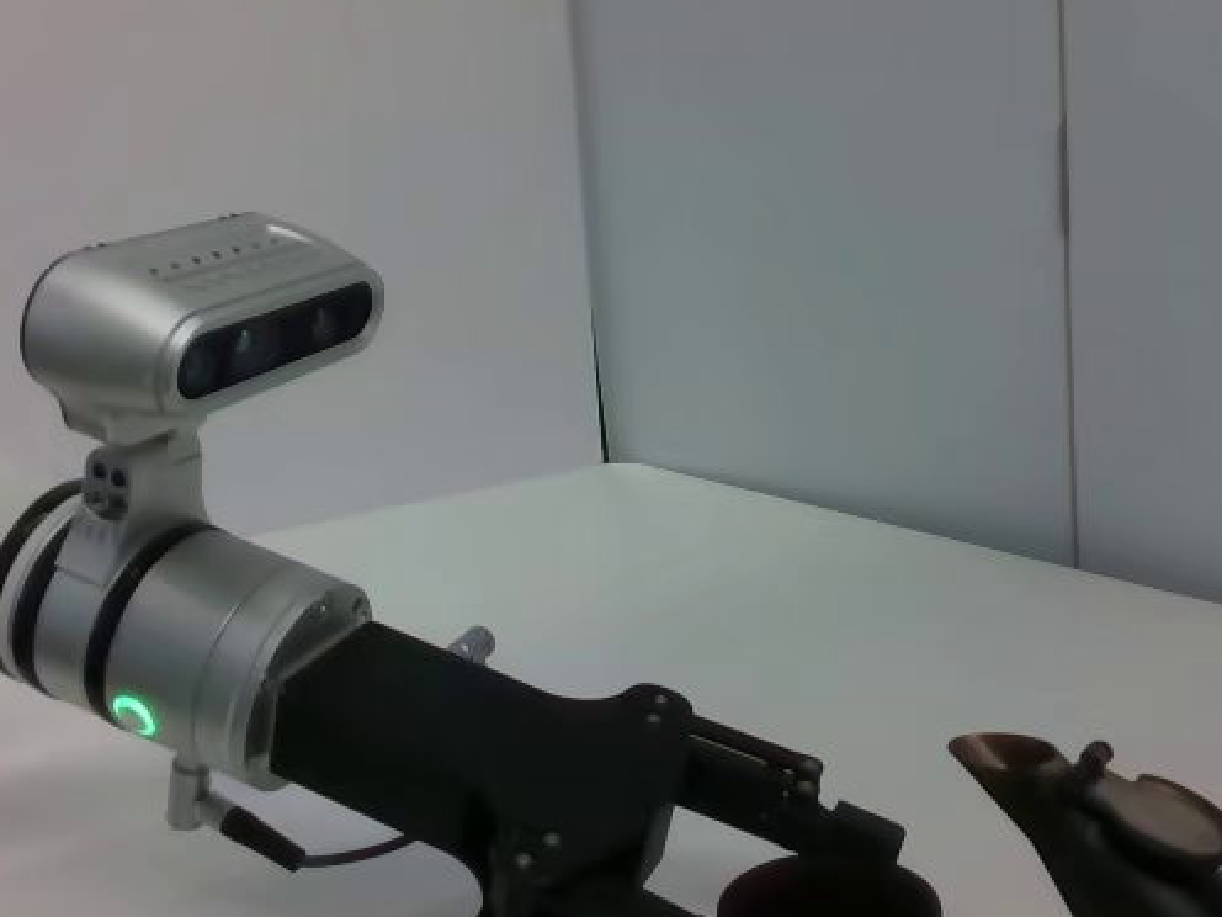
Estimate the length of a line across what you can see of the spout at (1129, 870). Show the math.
Actual size ~ 2.9 cm
Endpoints: (1072, 911), (1215, 810)
Apparent size = sqrt((1215 - 1072)**2 + (911 - 810)**2) = 175 px
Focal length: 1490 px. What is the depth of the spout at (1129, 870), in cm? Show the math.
Depth = focal length * actual size / apparent size = 1490 * 2.9 / 175 = 24.7 cm
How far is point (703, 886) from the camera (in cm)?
42.6
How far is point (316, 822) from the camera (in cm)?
48.8
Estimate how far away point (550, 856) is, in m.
0.323
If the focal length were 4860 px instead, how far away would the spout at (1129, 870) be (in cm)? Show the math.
Depth = focal length * actual size / apparent size = 4860 * 2.9 / 175 = 80.5 cm
